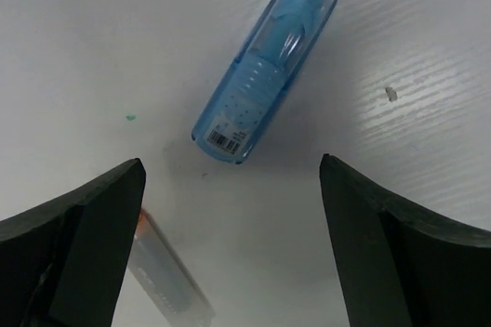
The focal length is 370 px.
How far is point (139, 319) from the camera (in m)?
0.22
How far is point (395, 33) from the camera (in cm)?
14.2
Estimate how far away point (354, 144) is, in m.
0.16
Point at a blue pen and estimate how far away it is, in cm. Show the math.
Pixel: (267, 66)
Endpoints: (241, 48), (293, 79)
Span in pixels = √((293 − 241)² + (79 − 48)²) = 61 px
Physical span ≈ 2.4 cm
Depth = focal length × physical span ÷ span in pixels = 370 × 2.4 ÷ 61 = 14.6 cm
